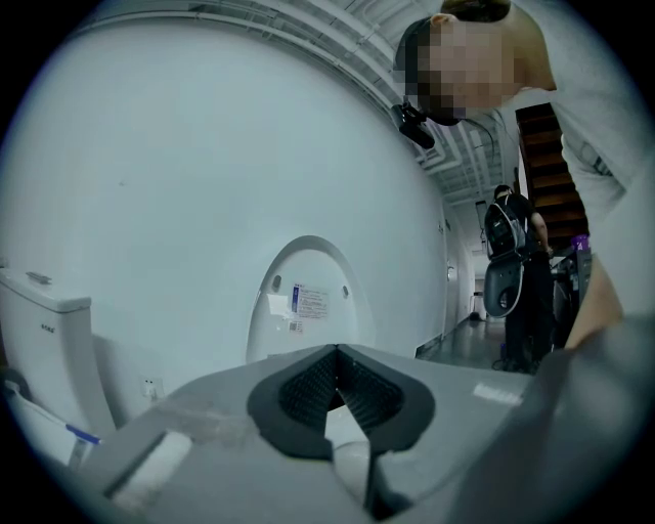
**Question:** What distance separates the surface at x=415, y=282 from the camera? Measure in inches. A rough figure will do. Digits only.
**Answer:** 44

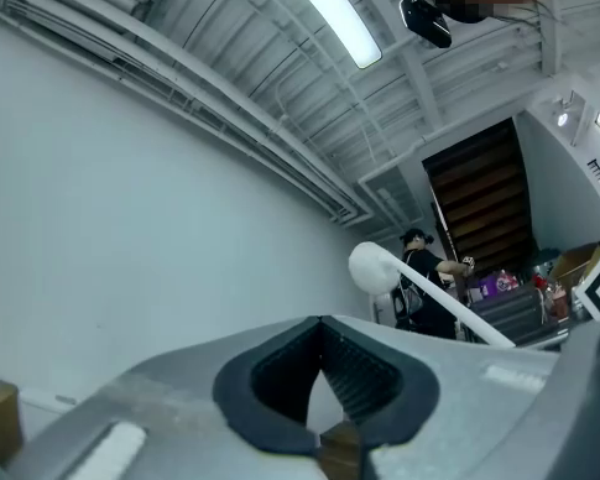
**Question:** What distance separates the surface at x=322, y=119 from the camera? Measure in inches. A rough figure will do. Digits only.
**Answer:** 61

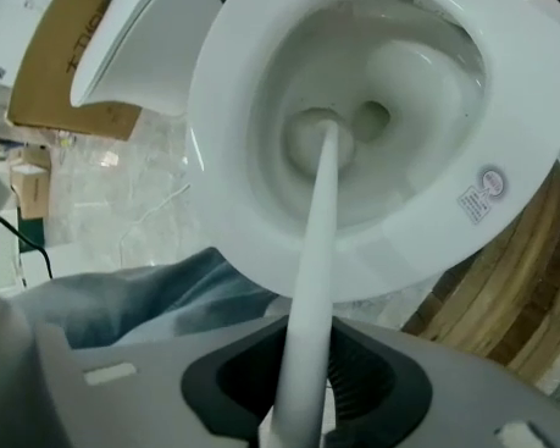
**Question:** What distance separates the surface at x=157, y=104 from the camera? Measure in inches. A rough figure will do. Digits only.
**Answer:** 22

